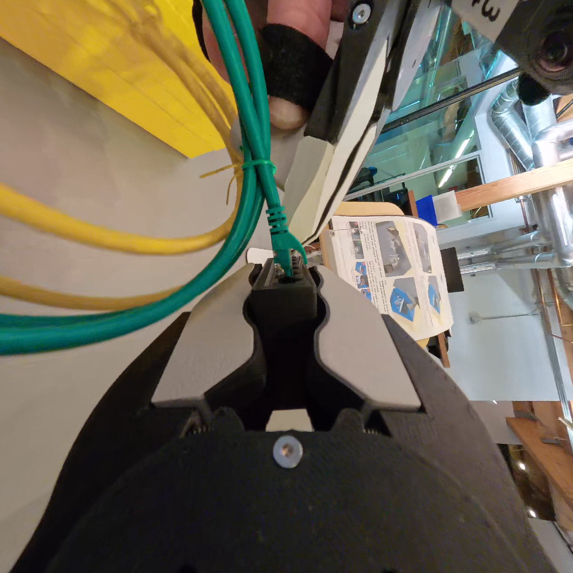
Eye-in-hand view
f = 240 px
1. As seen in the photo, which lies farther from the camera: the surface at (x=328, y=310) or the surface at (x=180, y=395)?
The surface at (x=328, y=310).
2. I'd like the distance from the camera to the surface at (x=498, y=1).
10.7 cm.
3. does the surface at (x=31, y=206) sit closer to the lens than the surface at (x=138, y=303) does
Yes.
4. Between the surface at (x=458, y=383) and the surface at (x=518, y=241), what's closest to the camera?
The surface at (x=518, y=241).
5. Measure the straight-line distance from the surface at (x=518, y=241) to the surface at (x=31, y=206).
426.5 cm.
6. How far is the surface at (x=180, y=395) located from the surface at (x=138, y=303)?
6.9 cm.
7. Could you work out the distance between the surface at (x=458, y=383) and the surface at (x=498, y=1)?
525.1 cm.
